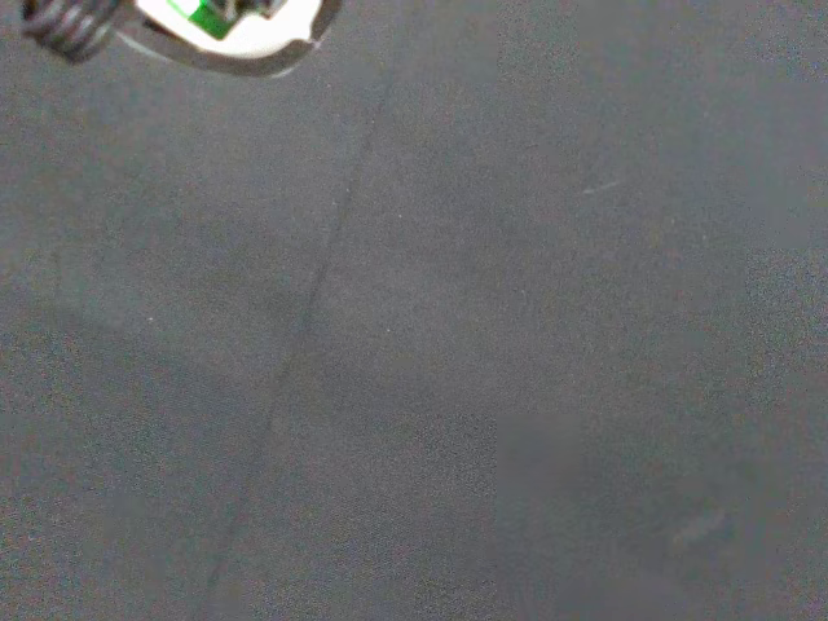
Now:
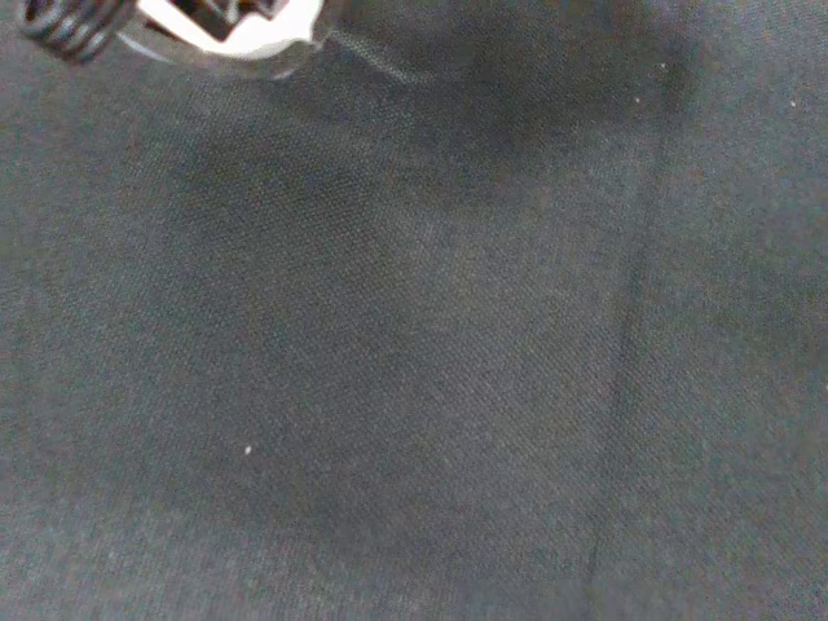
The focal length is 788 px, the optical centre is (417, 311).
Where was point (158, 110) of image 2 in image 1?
[118, 166]
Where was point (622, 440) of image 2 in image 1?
[307, 336]
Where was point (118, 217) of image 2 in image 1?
[98, 212]
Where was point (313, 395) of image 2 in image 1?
[179, 300]
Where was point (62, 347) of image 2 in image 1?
[71, 264]
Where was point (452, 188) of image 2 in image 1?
[249, 222]
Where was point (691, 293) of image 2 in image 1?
[346, 282]
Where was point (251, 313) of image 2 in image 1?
[155, 262]
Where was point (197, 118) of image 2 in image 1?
[136, 172]
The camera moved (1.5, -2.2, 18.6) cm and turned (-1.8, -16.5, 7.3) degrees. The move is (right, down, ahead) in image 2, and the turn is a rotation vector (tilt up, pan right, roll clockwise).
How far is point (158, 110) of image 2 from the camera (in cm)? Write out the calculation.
In image 1: (118, 166)
Lens distortion: small
Without the rotation = (118, 166) rotated by (1.8, 16.5, -7.3) degrees = (340, 174)
Shift in x = 340 - 158 = 182 px
Pixels from centre = 340 - 417 = -77 px
Depth = (focal length * move right - pixels from centre * move ahead) / shift = (788 * 1.5 - (-77) * 18.6) / 182 = (1182 - (-1432.2)) / 182 = 2614.2 / 182 = 14.4 cm
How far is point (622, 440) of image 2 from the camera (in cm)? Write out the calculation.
In image 1: (307, 336)
Lens distortion: small
Without the rotation = (307, 336) rotated by (1.8, 16.5, -7.3) degrees = (537, 310)
Shift in y = 310 - 440 = -130 px
Pixels from centre = 310 - 311 = -1 px
Depth = (focal length * move down - pixels from centre * move ahead) / shift = (788 * (-2.2) - (-1) * 18.6) / (-130) = (-1733.6 - (-18.6)) / (-130) = -1715 / (-130) = 13.2 cm
